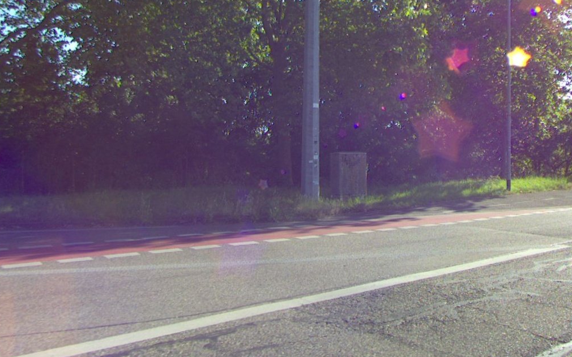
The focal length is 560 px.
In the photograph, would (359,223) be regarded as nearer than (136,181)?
Yes

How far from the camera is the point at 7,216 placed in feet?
41.7

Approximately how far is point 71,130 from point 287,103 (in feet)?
24.6

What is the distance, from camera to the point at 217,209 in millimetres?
13901

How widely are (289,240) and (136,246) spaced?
2525 mm

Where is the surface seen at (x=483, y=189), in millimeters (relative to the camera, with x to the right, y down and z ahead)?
(6801, 354, 19217)

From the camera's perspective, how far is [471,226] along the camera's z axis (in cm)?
1185

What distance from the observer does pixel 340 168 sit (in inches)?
664

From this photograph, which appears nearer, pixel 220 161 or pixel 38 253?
pixel 38 253

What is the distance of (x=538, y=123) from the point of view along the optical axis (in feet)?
83.0

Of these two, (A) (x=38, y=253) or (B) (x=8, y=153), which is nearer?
(A) (x=38, y=253)

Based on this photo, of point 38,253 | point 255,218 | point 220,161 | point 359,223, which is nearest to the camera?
point 38,253

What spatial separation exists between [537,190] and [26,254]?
1787 cm

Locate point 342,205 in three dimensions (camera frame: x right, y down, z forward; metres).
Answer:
(1.56, 0.70, 15.52)

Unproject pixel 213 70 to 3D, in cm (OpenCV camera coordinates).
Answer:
(-204, -295, 1580)

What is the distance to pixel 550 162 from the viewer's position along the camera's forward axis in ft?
113

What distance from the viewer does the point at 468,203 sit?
16878mm

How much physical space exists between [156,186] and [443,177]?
12.2 metres

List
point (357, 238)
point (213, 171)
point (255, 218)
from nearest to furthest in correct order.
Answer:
1. point (357, 238)
2. point (255, 218)
3. point (213, 171)

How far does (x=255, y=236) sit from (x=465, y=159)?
795 inches

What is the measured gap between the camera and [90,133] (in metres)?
19.7

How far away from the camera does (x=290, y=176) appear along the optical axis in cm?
2131

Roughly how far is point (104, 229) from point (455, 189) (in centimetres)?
1165
